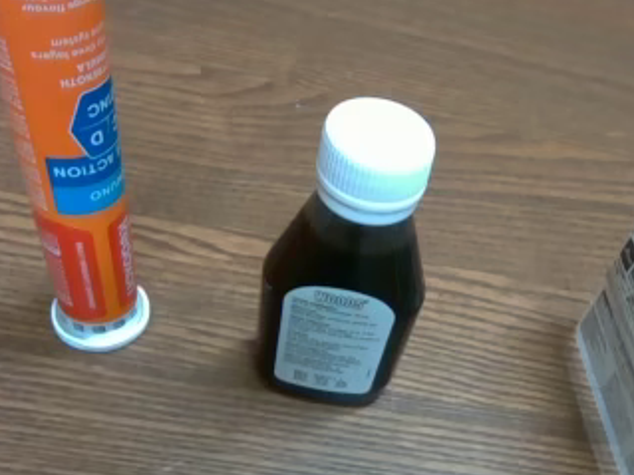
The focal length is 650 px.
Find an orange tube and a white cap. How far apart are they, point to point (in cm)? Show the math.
Orange tube: at (40, 8), depth: about 13.9 cm
White cap: at (376, 158), depth: about 15.9 cm
Gap in the image plane: about 7.8 cm
Depth gap = 15.9 - 13.9 = 2.0 cm
Straight-line distance = sqrt(gap in the image plane^2 + depth gap^2) = sqrt(7.8^2 + 2.0^2) = 8.1 cm
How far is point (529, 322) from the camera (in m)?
0.290
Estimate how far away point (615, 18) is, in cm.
50.9
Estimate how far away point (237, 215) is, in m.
0.291
